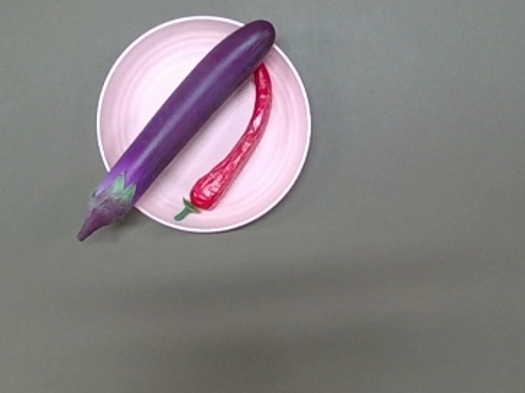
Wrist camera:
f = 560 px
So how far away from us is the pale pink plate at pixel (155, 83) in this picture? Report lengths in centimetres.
approx. 52.9 cm
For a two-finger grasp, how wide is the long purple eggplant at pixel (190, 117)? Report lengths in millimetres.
approx. 35 mm
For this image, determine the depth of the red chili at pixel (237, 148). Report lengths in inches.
approx. 20.4 in
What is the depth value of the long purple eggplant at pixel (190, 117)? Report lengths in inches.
approx. 18.6 in
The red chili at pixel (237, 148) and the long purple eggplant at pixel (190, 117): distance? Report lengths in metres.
approx. 0.063 m
